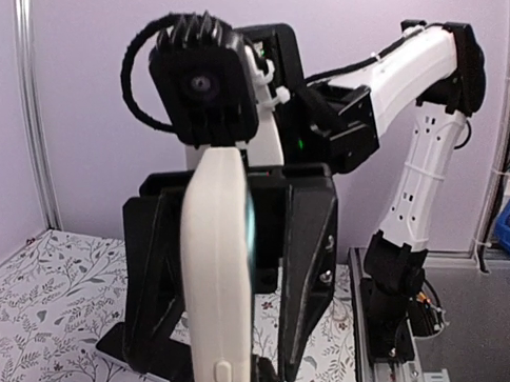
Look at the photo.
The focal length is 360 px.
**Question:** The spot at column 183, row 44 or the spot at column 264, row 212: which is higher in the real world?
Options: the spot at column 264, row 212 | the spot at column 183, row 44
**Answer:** the spot at column 183, row 44

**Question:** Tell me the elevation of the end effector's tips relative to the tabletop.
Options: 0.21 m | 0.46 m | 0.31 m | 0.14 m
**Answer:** 0.31 m

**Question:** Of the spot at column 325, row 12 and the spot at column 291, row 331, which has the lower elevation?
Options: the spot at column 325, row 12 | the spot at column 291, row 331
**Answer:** the spot at column 291, row 331

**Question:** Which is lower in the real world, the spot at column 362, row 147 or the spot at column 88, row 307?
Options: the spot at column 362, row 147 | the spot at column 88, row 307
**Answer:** the spot at column 88, row 307

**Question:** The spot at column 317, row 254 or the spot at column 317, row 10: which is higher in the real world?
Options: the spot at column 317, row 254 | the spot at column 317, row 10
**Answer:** the spot at column 317, row 10

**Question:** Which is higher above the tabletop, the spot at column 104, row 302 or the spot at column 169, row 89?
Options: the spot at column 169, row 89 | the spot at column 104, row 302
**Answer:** the spot at column 169, row 89

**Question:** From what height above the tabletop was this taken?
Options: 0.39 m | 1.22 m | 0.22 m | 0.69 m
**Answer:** 0.39 m

